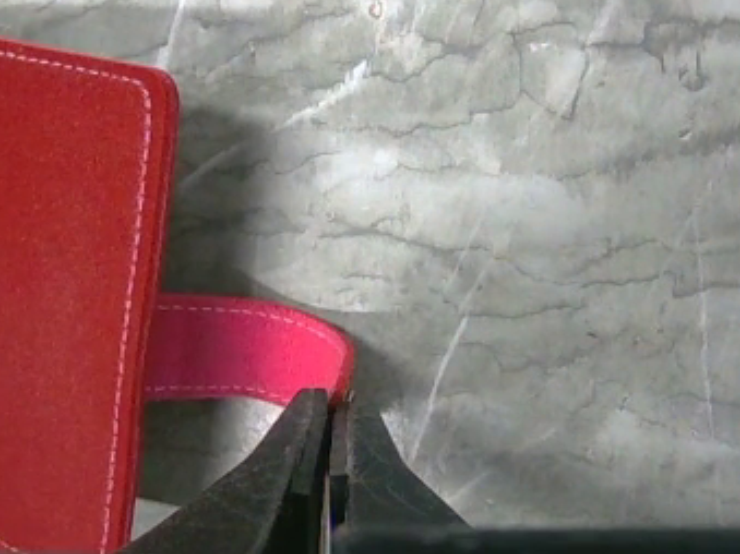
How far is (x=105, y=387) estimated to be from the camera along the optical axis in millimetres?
152

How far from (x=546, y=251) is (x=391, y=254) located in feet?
0.095

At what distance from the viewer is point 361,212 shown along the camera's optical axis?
16.4 cm

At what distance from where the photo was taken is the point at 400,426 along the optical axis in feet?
0.557

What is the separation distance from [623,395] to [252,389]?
0.072 metres

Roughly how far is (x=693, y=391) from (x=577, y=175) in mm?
44

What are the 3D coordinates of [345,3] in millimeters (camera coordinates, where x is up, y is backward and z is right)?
(50, -158, -4)

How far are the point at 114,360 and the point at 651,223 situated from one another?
97 mm

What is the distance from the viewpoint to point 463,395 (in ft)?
0.541

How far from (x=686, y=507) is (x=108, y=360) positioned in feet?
0.356

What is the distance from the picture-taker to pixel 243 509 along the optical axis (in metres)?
0.092

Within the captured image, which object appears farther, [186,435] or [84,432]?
[186,435]

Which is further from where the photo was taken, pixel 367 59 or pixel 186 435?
pixel 186 435

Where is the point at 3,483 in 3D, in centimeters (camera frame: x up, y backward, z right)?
(-4.2, -17.1, -7.4)

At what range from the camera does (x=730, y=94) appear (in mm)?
143

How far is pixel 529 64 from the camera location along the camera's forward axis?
151mm

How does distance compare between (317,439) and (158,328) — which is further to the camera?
(158,328)

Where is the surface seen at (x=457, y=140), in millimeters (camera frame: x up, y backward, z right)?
(25, -157, 16)

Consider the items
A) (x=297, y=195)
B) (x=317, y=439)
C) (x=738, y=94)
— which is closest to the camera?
(x=317, y=439)

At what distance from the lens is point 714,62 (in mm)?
143

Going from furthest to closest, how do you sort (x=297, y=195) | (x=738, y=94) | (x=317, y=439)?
(x=297, y=195), (x=738, y=94), (x=317, y=439)

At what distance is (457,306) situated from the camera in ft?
0.532
